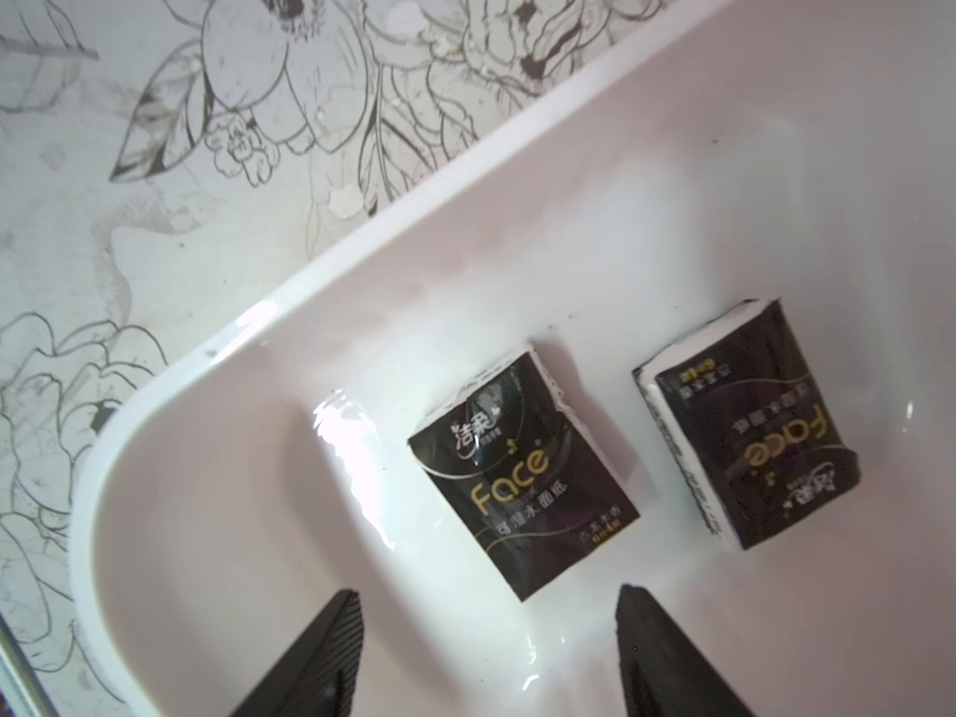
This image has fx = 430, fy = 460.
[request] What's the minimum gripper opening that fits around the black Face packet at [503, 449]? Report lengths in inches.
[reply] Approximately 1.9in.
